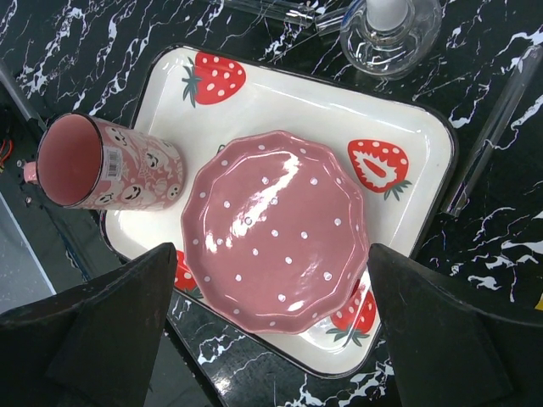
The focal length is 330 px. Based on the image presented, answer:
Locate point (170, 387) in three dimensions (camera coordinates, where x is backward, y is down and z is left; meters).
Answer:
(-0.388, 0.213, 0.123)

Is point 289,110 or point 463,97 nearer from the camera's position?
point 463,97

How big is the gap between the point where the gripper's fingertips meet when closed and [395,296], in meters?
0.057

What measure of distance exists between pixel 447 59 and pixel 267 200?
209mm

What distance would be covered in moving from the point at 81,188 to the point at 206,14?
0.821 feet

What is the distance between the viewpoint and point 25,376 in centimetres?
6.1

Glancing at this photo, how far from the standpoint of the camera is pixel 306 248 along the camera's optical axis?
321 millimetres

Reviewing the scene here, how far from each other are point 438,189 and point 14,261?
0.584 meters

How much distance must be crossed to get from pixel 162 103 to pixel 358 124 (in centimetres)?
23.8

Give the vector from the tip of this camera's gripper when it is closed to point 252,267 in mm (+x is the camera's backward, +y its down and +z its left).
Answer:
(-192, 43, 21)

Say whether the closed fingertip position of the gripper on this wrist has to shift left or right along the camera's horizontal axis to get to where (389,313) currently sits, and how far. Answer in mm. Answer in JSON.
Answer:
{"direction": "right", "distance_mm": 43}

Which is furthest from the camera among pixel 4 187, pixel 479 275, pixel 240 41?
pixel 4 187

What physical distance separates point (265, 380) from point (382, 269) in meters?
0.275

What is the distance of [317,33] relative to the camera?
338mm

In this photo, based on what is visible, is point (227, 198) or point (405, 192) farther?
point (227, 198)

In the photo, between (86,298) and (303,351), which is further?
(303,351)

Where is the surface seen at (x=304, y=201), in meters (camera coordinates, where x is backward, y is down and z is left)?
(-0.323, -0.006, -0.028)

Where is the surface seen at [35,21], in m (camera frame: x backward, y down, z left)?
(-0.504, -0.284, 0.367)

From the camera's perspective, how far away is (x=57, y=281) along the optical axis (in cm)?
46.1

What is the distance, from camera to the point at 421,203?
11.26 inches

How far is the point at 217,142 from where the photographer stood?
14.70 inches

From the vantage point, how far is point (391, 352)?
0.390 ft

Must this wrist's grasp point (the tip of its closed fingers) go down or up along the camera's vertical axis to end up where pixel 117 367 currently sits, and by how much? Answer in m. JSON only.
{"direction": "down", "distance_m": 0.026}

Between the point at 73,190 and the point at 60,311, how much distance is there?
0.257m

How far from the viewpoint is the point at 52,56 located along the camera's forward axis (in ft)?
1.602

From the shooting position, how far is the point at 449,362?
79mm

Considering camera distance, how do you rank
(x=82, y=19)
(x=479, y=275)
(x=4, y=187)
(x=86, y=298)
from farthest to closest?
(x=4, y=187)
(x=82, y=19)
(x=479, y=275)
(x=86, y=298)
